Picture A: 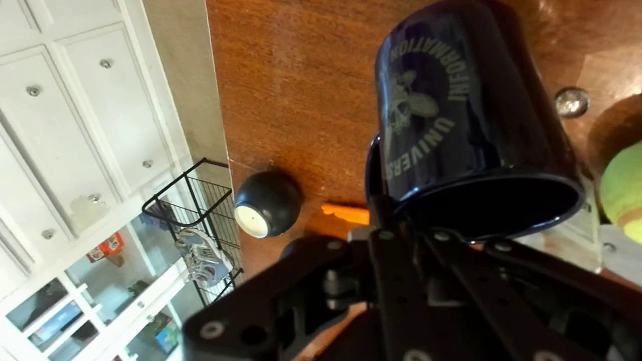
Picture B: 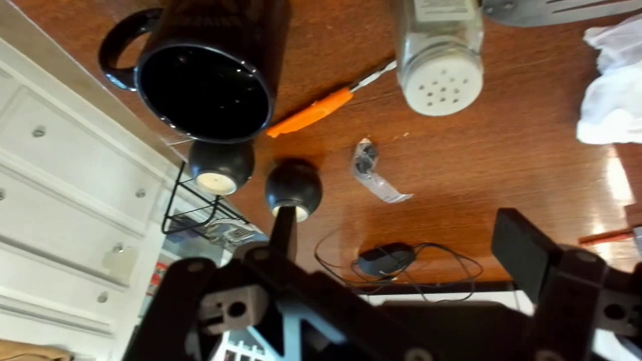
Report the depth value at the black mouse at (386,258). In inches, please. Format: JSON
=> {"estimate_in": 24}
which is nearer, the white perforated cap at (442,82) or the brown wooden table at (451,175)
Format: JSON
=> {"estimate": "white perforated cap"}
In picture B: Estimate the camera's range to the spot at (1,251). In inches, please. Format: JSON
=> {"estimate_in": 44}
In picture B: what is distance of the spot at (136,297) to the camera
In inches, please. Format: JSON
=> {"estimate_in": 58}
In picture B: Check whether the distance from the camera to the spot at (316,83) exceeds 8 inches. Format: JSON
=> {"estimate": true}
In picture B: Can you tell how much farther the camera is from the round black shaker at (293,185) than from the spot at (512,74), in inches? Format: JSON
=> {"estimate_in": 4}
